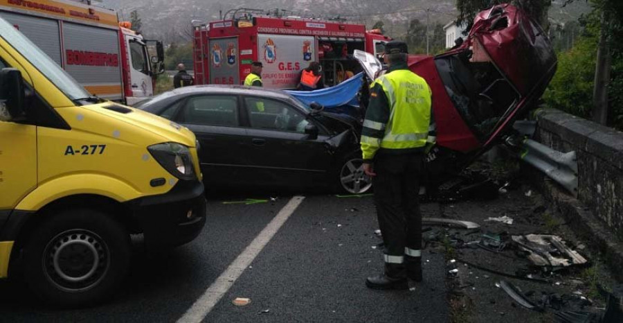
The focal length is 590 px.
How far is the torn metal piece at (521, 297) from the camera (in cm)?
451.2
